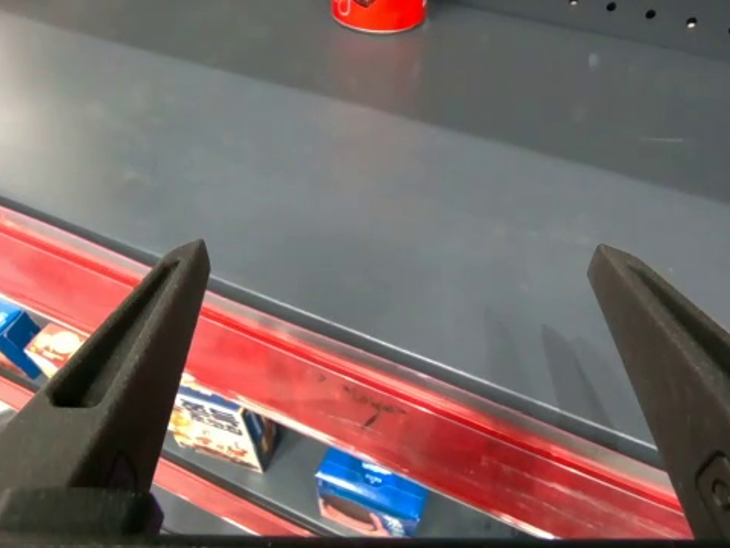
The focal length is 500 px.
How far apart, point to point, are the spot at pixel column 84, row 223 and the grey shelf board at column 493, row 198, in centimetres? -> Just about 16.9 cm.
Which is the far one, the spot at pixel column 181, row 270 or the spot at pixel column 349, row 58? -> I'd go with the spot at pixel column 349, row 58.
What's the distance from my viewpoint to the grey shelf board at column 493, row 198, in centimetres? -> Looks like 21.2 cm.
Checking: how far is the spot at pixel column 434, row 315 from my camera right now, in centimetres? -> Around 17.4 cm.
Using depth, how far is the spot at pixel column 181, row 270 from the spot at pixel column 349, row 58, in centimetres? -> Around 21.7 cm, point to point.
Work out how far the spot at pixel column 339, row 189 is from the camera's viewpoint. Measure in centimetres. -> It's roughly 21.5 cm from the lens.
